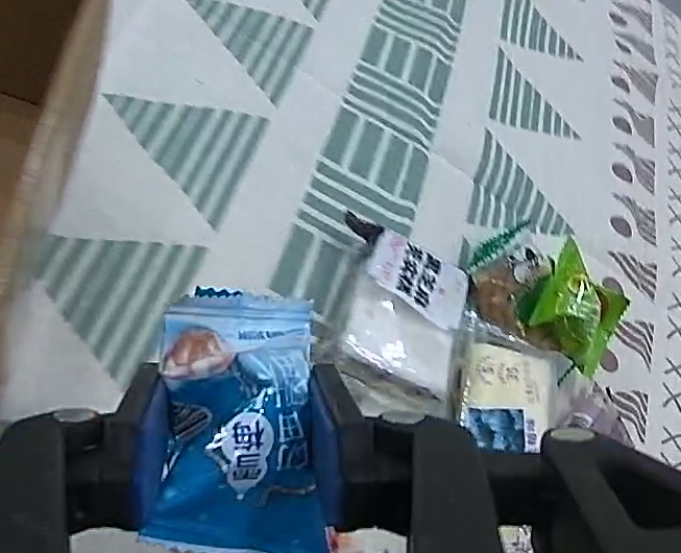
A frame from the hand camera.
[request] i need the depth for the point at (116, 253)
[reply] 28.2 centimetres, roughly.
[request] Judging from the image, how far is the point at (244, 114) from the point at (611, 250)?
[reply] Somewhere around 22.6 centimetres.
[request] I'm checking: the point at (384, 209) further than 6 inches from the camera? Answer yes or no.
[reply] yes
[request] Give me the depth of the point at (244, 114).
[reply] I'd estimate 34.4 centimetres.
